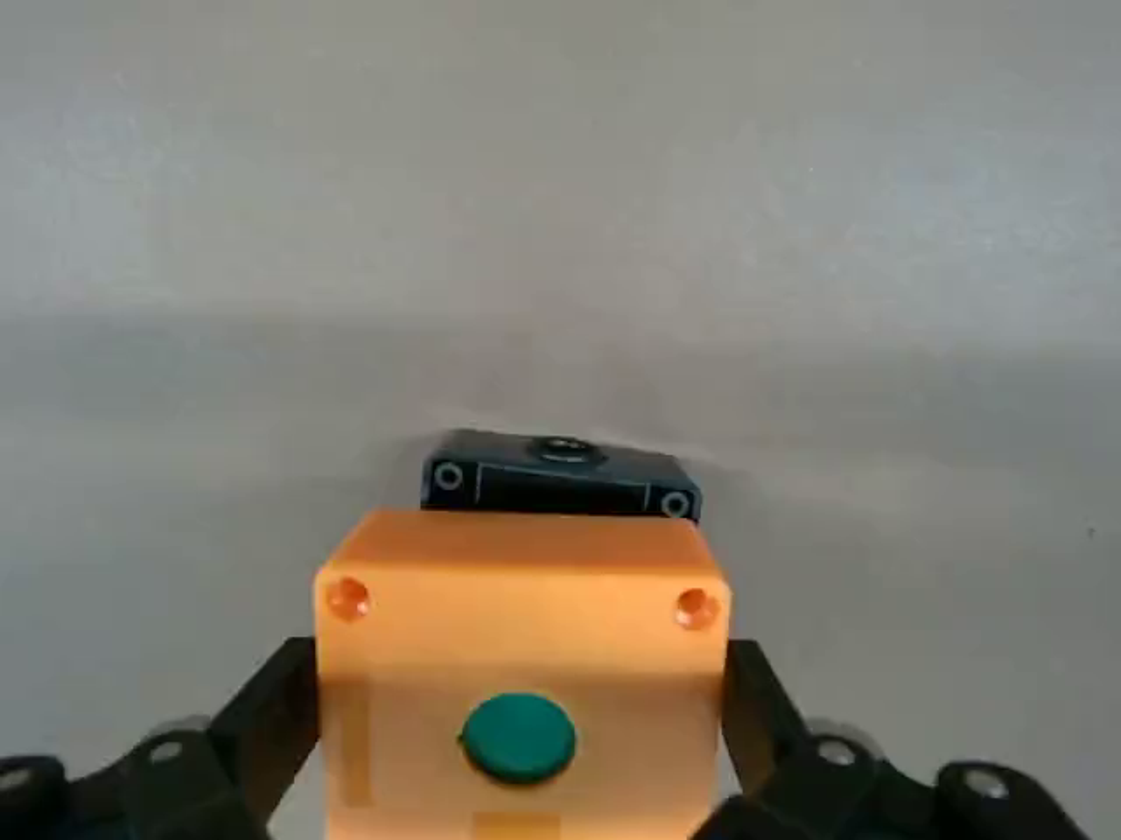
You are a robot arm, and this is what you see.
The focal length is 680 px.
- Can you estimate how wide the green button seen at <517, 739> actually is?
- 0.9 in
